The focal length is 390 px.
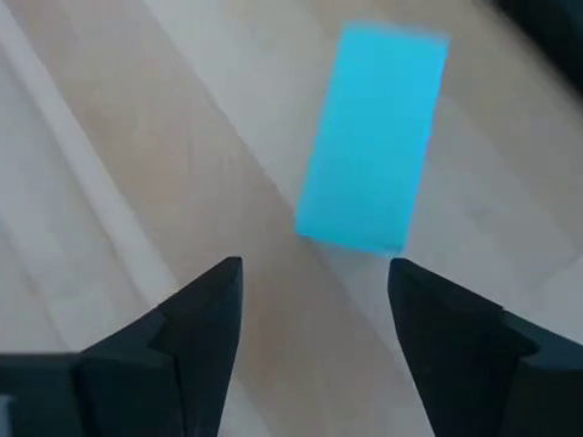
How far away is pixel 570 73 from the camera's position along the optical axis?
0.442 ft

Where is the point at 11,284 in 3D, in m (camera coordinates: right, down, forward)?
(-0.102, 0.024, 0.137)

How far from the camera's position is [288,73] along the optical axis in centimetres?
14.3

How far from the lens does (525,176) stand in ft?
0.437

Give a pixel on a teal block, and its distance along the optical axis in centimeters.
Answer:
[371,143], 10.8 centimeters

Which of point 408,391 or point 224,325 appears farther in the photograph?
point 408,391

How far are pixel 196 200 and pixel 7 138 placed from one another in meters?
0.080

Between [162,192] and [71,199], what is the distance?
0.035m

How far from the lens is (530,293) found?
0.128 metres

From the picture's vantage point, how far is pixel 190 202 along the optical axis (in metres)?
0.138

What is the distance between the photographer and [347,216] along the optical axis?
0.347 ft

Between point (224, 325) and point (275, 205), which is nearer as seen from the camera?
point (224, 325)

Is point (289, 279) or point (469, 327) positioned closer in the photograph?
point (469, 327)

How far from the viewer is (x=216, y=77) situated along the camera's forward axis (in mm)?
144

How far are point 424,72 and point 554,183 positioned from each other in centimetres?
6.2

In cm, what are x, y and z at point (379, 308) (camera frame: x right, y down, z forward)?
(2.9, 3.0, 13.0)

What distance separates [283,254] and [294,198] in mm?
20

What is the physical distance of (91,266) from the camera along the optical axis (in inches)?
5.38
